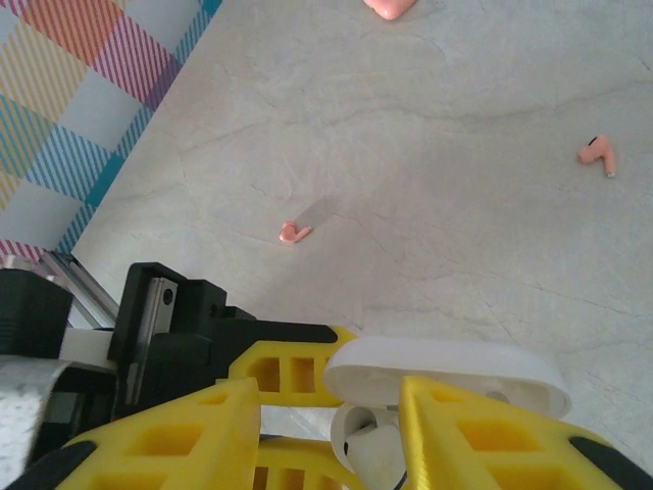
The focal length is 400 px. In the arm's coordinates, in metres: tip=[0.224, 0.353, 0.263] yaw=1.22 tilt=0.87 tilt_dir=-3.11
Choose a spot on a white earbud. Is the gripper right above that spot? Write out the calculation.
White earbud: at (378, 462)
Going straight down, the gripper lands at: (356, 395)
Offset right in the image ≈ 0.005 m
Offset up in the image ≈ -0.016 m
Image right, in the arm's axes = (cos(yaw), sin(yaw)) = (cos(1.22), sin(1.22)) = (0.344, 0.939)
Image up, in the arm's axes = (-sin(yaw), cos(yaw)) = (-0.939, 0.344)
Move = offset right × image right + offset up × image up = 0.005 × (0.344, 0.939) + (-0.016) × (-0.939, 0.344) = (0.017, -0.001) m
New position = tip + move = (0.224, 0.353) + (0.017, -0.001) = (0.241, 0.352) m
Distance to move = √(0.017² + (-0.001)²) = 0.017 m
Lined up (within 0.02 m)? 0.017 < 0.02, so yes
